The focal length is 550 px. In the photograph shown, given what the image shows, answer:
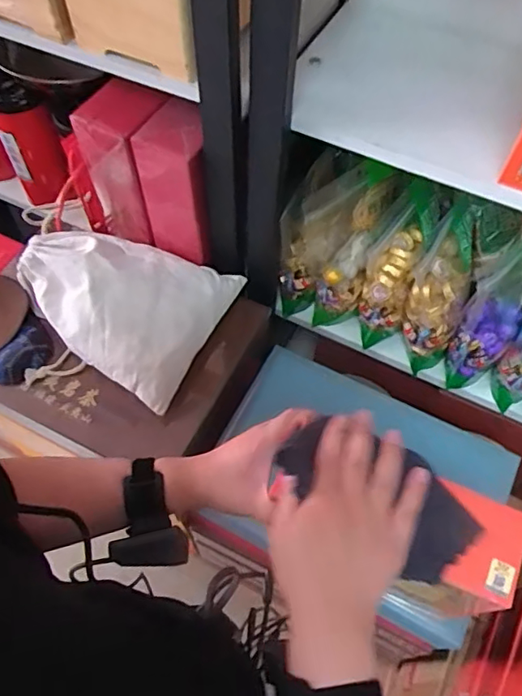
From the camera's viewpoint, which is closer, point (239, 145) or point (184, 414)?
point (239, 145)

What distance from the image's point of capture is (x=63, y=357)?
705 mm

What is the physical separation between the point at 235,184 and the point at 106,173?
16.6 cm

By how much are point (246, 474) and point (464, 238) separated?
1.360 ft

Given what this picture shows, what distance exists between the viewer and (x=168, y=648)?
0.48 metres

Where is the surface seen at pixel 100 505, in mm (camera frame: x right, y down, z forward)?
(-147, 144, 504)

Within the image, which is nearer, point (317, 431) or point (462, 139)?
point (317, 431)

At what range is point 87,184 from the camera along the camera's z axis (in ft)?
2.50

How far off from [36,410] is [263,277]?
1.160 feet

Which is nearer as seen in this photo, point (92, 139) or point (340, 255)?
point (92, 139)

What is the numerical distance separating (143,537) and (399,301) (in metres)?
0.44

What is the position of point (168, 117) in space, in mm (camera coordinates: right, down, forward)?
(-104, -259, 617)

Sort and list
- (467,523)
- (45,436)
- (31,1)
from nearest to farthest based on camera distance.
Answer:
(467,523)
(31,1)
(45,436)

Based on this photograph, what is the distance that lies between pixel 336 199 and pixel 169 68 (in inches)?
9.12

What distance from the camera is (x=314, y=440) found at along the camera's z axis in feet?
1.58

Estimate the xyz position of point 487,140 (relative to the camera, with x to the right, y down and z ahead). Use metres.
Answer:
(0.243, -0.222, 0.590)

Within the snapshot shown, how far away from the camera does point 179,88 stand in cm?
59.1

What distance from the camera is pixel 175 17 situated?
53.6 cm

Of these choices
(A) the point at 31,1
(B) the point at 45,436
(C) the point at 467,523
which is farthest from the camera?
(B) the point at 45,436

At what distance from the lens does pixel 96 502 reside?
500 millimetres

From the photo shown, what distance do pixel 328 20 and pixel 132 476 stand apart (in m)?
0.57

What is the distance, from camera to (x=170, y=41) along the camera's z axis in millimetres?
555

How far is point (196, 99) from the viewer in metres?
0.59
